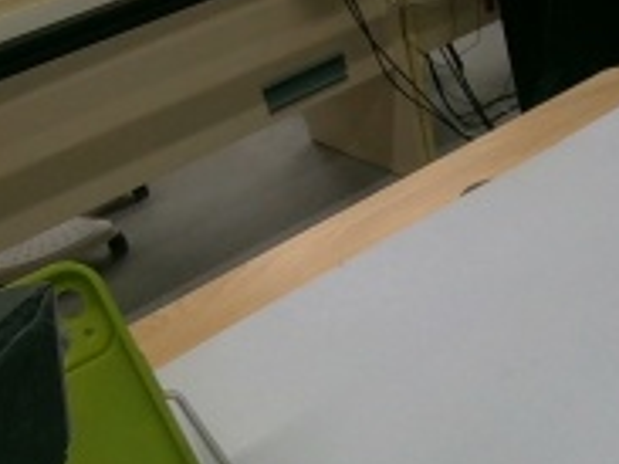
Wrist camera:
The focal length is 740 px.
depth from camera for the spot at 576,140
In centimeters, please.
The camera sees the spot at 576,140 at a depth of 54.9 centimeters.
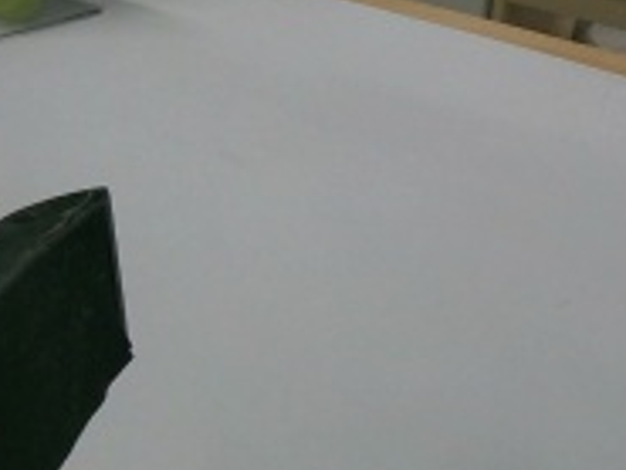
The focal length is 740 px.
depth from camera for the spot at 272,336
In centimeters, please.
The camera sees the spot at 272,336 at a depth of 23.1 centimeters.
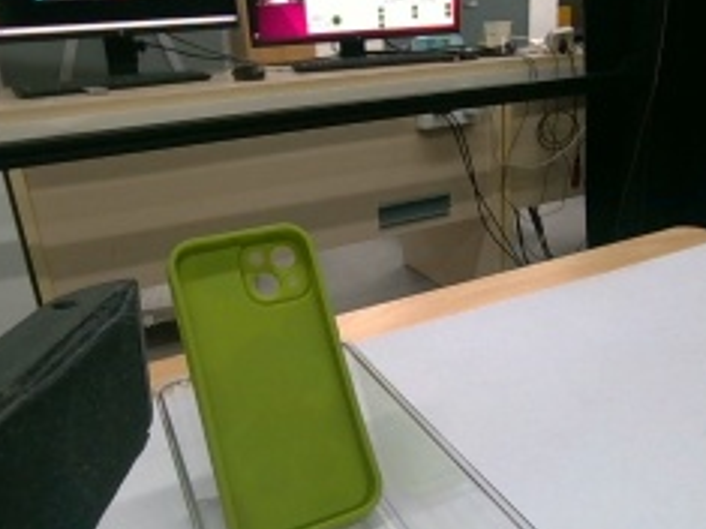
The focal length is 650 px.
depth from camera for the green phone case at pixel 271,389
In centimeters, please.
The camera sees the green phone case at pixel 271,389 at a depth of 32.5 centimeters.
